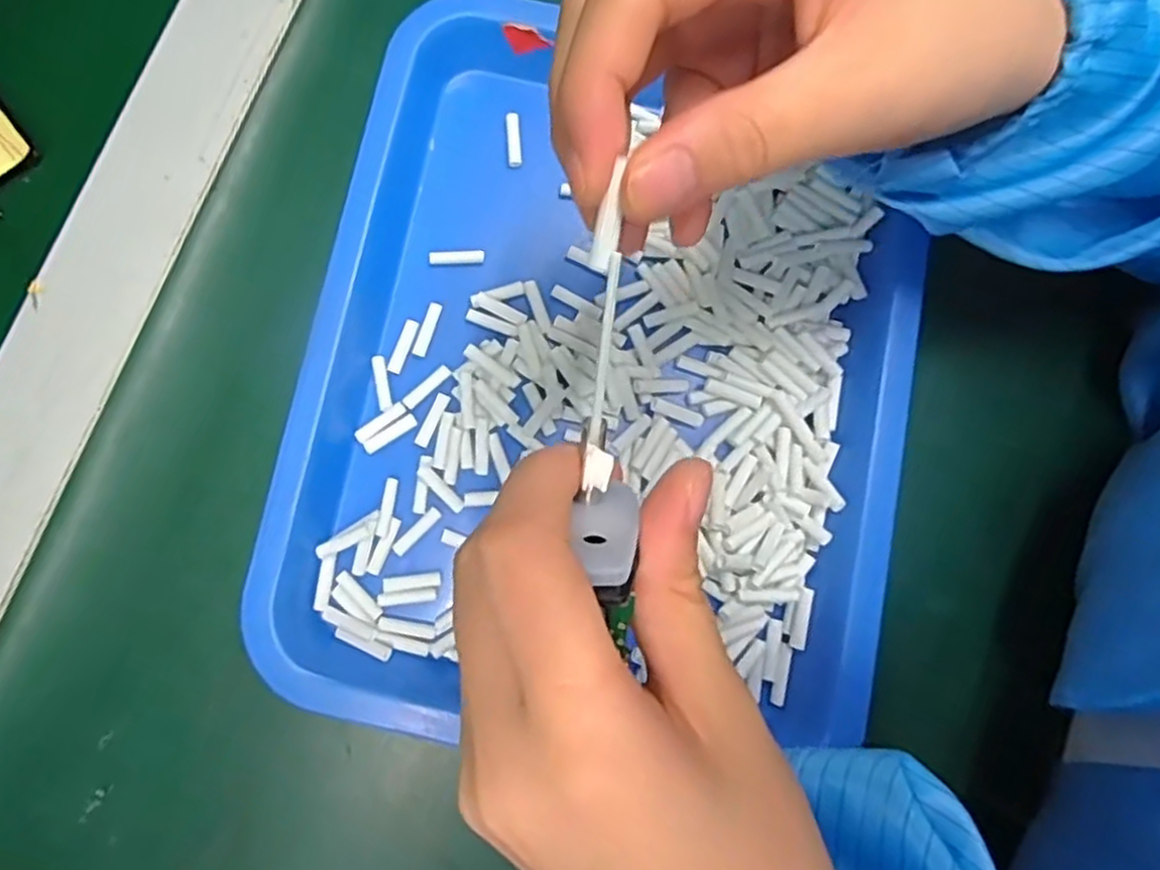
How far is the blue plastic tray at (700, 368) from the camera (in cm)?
29.1
